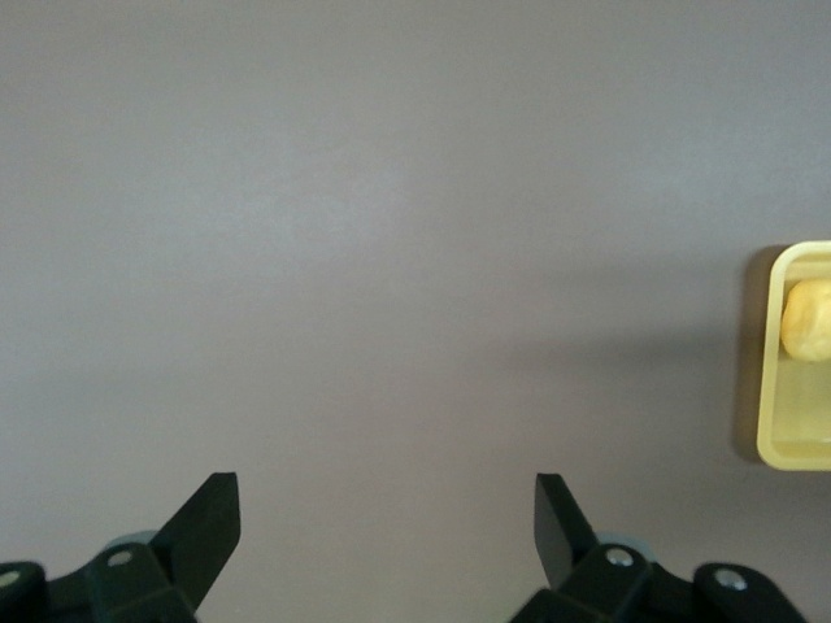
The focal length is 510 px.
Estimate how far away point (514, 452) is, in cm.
62.1
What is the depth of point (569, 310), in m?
0.59
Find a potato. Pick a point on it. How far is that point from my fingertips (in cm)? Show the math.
Where the fingertips would meet: pixel (387, 507), depth ~ 16.4 cm
Potato: pixel (808, 321), depth ~ 53.8 cm
Forward = object depth - fingertip depth = 53.8 - 16.4 = 37.4 cm
Right of the fingertips ~ 43.0 cm
Down from the fingertips ~ -5.8 cm
Total distance = sqrt(forward**2 + right**2 + down**2) = sqrt(37.4**2 + 43.0**2 + (-5.8)**2) = 57.3 cm
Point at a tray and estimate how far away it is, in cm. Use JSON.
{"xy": [779, 448], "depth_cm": 58.7}
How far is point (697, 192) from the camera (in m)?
0.56
